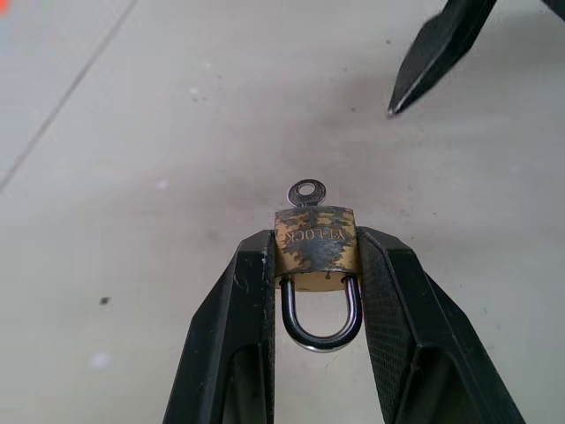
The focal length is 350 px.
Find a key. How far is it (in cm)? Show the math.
Position in the image: (306, 192)
Opposite edges: (287, 194), (326, 190)
Span in pixels = √((326 − 287)² + (194 − 190)²) = 39 px
True span ≈ 1.2 cm
Distance = focal length × true span / span in pixels = 350 × 1.2 / 39 = 10.8 cm
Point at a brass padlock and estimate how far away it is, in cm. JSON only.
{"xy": [317, 240], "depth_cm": 9.0}
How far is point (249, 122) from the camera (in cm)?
21.7
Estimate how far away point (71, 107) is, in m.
0.244
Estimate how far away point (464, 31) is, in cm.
12.8
